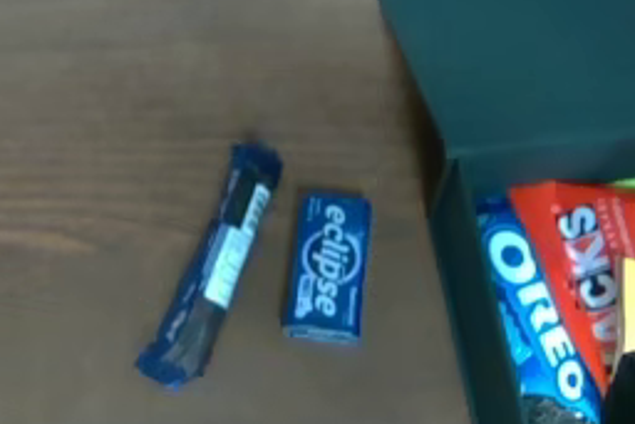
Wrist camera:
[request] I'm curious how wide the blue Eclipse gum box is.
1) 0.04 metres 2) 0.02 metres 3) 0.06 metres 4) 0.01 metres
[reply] 1) 0.04 metres
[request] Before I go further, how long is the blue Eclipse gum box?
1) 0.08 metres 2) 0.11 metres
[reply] 1) 0.08 metres
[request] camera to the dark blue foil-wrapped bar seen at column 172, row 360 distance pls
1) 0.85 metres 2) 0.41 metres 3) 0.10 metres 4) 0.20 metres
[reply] 2) 0.41 metres
